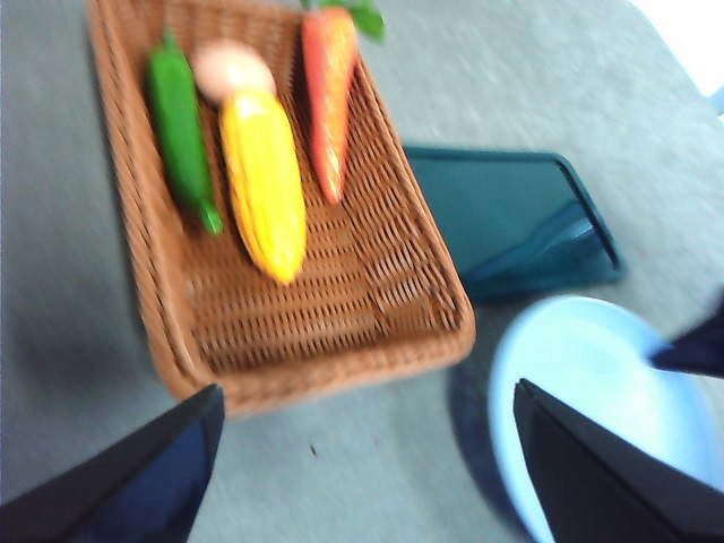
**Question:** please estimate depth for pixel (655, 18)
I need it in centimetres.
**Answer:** 105.2

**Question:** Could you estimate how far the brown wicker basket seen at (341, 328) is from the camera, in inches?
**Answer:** 13.8

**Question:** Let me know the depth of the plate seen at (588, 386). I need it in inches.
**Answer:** 17.4

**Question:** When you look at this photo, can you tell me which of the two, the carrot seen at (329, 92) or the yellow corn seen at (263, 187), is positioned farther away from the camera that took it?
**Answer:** carrot

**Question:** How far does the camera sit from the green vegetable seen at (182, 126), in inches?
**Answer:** 13.2

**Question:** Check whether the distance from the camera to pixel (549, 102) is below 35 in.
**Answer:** Yep

